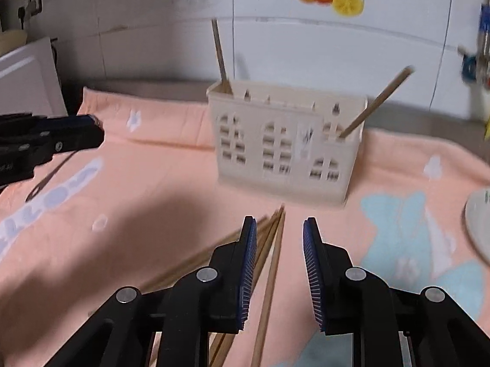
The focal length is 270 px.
[request] 0.3 metres wide hole, the cream plastic utensil holder @ (x=278, y=143) pass or not
(A) Yes (B) No
[reply] A
[request] How much distance separates the camera from the cream plastic utensil holder @ (x=278, y=143)?
(A) 0.32 metres (B) 0.17 metres (C) 1.10 metres (D) 0.59 metres
[reply] A
